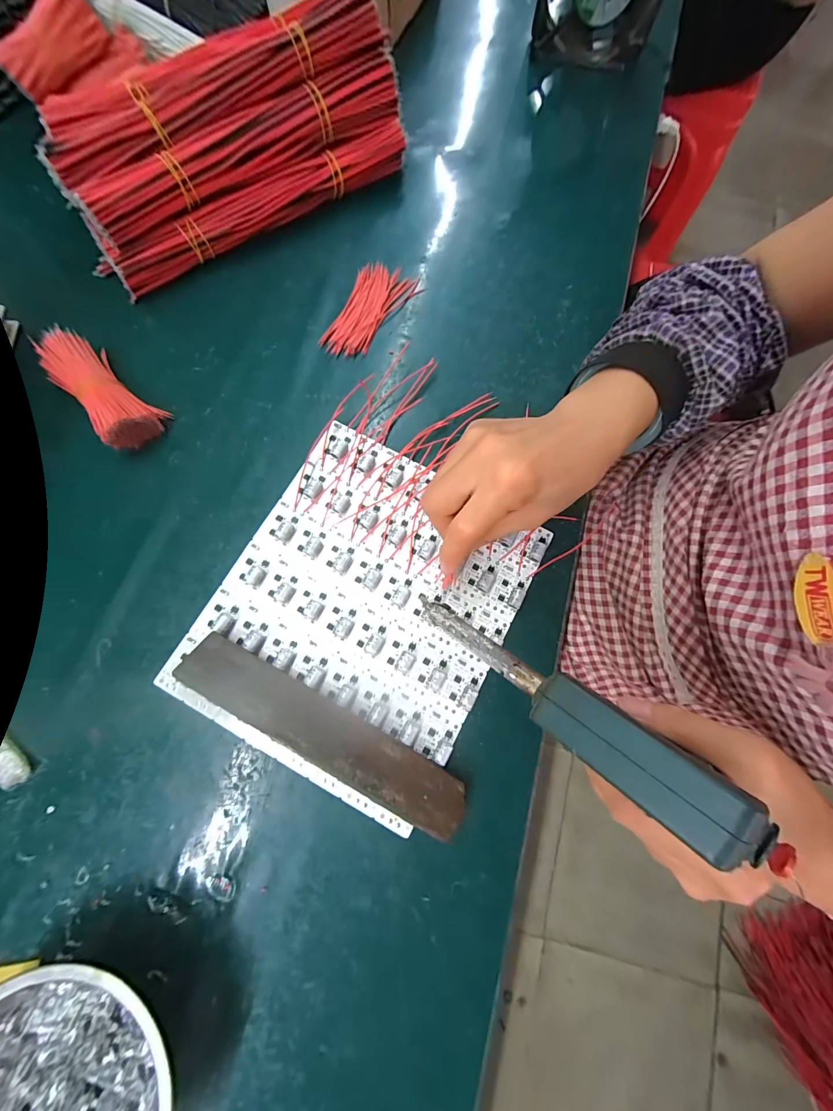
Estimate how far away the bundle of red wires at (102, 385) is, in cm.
29.2
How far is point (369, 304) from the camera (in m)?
0.334
